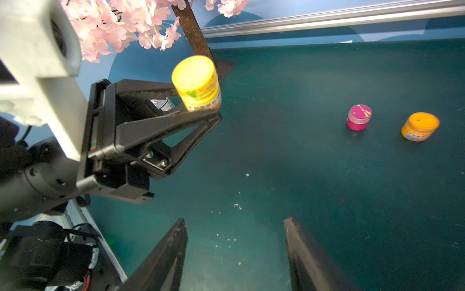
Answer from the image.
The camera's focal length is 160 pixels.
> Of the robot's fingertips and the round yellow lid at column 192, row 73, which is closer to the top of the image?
the round yellow lid at column 192, row 73
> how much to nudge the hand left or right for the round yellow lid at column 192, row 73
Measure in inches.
1.2 inches left
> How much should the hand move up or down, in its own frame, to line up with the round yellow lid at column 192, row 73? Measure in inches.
2.9 inches up
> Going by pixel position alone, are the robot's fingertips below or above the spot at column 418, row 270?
above
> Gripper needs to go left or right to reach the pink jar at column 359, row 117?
right
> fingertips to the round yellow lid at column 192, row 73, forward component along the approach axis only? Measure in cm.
6.5 centimetres
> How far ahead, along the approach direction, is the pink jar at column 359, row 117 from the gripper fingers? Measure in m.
0.226 metres
